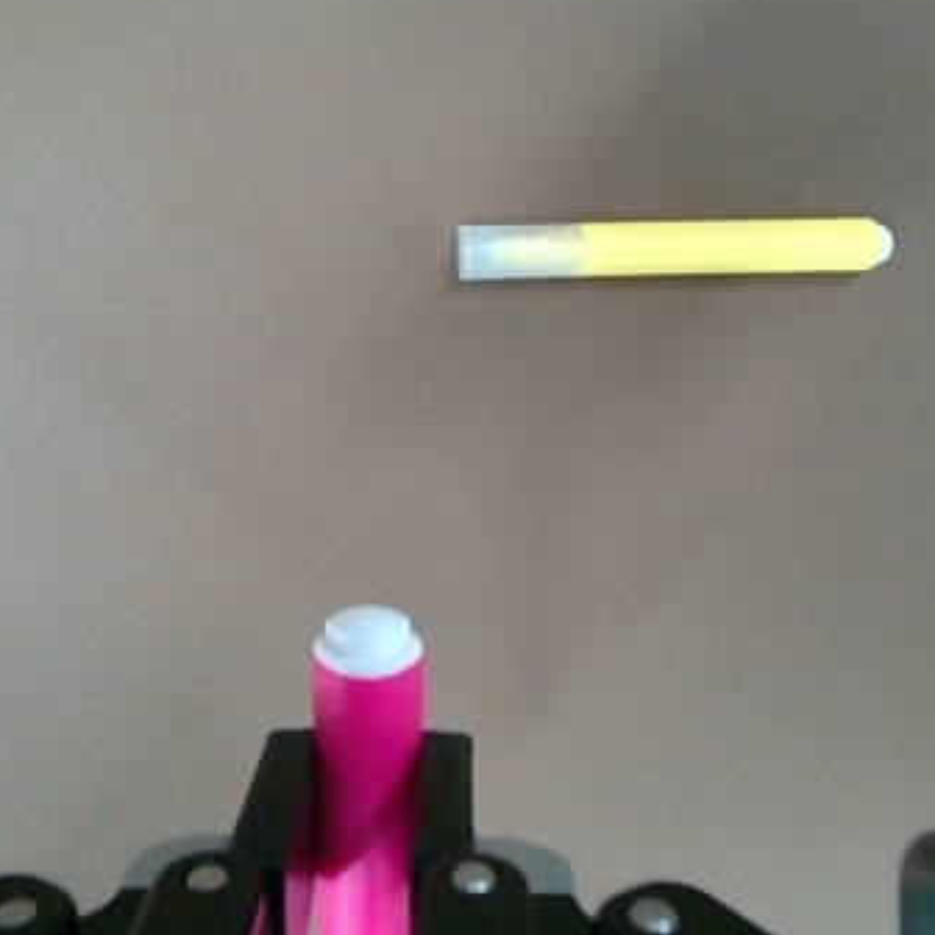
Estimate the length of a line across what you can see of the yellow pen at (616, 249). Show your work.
Physical size ≈ 13.2 cm
Edges: (457, 253), (891, 244)
Size in the image = √((891 − 457)² + (253 − 244)²) = 434 px
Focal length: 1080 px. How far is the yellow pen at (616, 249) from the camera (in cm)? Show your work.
Distance = focal length × physical size ÷ size in the image = 1080 × 13.2 ÷ 434 = 32.8 cm
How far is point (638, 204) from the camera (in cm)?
32.1
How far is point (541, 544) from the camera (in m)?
0.343
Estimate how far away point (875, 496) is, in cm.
35.8
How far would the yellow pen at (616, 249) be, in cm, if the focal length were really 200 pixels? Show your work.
Distance = focal length × physical size ÷ size in the image = 200 × 13.2 ÷ 434 = 6.1 cm
